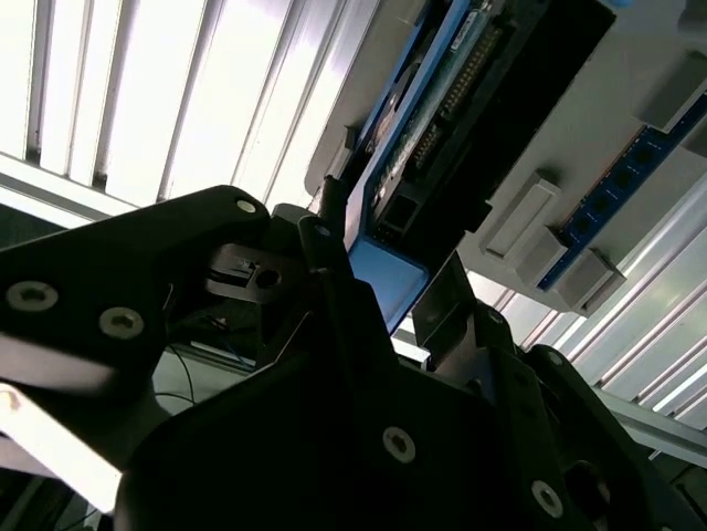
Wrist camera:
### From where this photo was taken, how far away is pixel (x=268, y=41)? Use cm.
22.9

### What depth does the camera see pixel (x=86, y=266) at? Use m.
0.072

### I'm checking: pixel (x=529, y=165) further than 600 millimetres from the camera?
nope

